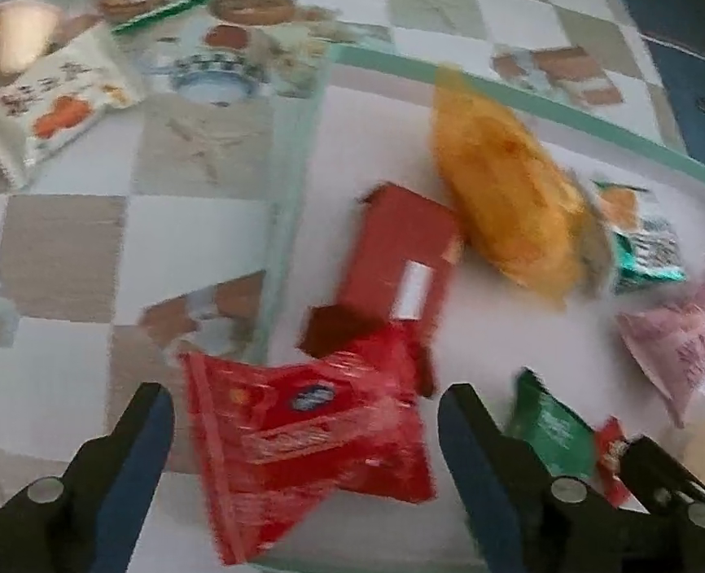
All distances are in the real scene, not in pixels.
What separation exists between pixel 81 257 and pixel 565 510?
21.0 centimetres

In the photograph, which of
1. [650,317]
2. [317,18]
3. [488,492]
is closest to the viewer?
[488,492]

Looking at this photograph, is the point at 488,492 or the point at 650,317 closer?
the point at 488,492

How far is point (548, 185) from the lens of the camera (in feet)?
0.648

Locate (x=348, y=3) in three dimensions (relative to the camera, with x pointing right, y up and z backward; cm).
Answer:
(0.1, 17.4, -27.4)

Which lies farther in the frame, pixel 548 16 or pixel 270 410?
pixel 548 16

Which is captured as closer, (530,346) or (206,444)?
(206,444)

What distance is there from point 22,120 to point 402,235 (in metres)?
0.189

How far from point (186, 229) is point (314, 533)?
14.4 centimetres

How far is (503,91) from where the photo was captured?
240 mm

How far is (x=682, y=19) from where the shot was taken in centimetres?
36.1

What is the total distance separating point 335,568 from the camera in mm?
185

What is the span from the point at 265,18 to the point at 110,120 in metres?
0.110

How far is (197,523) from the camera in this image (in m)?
0.182

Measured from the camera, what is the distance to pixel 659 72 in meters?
0.318

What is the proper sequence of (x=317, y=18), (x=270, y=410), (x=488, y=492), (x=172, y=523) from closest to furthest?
1. (x=488, y=492)
2. (x=270, y=410)
3. (x=172, y=523)
4. (x=317, y=18)

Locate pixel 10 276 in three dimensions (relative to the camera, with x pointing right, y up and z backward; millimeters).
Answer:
(-158, 3, -193)

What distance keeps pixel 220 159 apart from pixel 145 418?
0.532ft

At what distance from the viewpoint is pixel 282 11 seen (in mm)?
263

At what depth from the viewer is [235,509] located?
15.1 centimetres

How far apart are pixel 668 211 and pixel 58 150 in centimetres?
35.6

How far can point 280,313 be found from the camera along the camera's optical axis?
8.22 inches

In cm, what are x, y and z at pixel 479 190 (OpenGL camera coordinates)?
(5.4, 4.0, -20.4)
